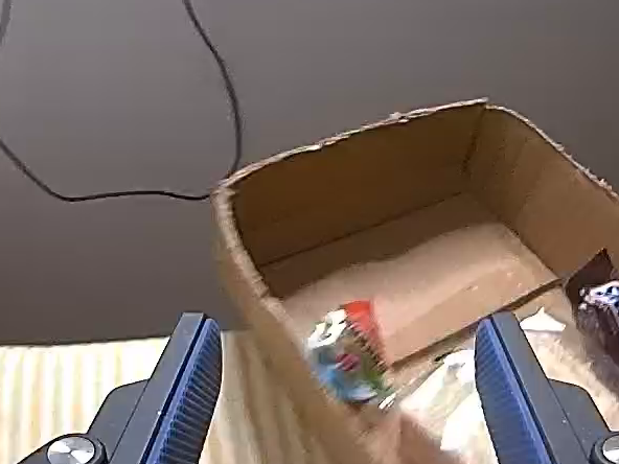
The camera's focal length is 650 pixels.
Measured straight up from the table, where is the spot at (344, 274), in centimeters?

It's 0.0 cm up.

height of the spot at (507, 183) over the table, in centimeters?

Its height is 2.6 cm.

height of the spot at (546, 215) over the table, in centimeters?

It's 2.8 cm up.

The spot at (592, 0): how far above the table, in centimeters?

It's 1.7 cm up.

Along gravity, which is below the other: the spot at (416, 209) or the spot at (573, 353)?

The spot at (416, 209) is lower.

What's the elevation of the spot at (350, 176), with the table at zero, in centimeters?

It's 3.7 cm up.

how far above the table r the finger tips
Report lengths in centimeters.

I'd estimate 13.6 cm.

